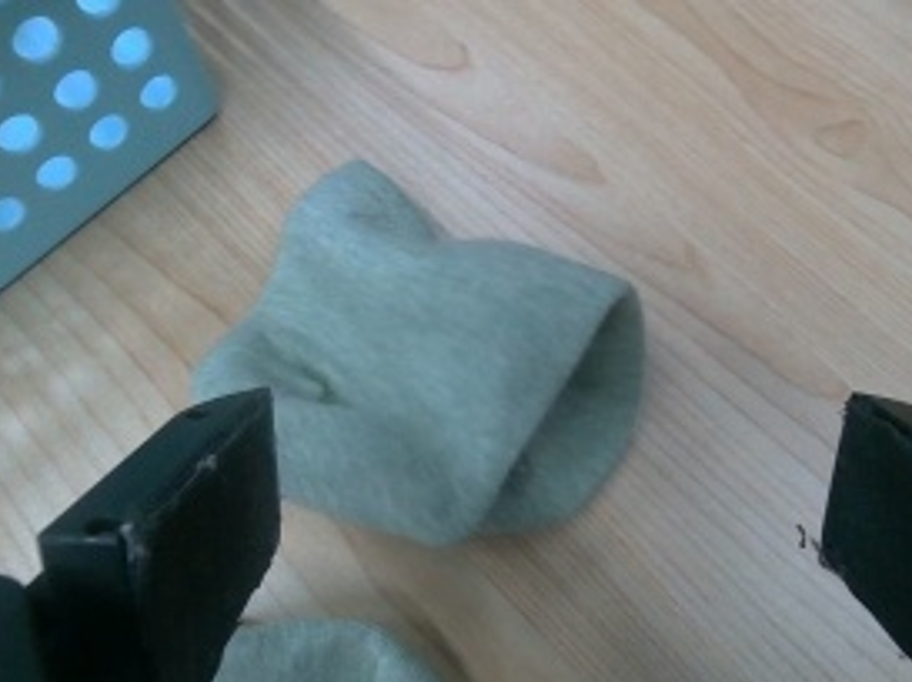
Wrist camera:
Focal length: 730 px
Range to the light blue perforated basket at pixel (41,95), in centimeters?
14.8 cm.
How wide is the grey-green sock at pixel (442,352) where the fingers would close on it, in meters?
0.061 m.
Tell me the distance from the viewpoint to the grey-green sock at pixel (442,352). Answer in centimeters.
14.5 cm.
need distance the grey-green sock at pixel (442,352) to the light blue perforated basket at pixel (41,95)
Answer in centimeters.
9.8 cm.
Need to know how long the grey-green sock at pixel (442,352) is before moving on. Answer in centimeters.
9.0 cm.
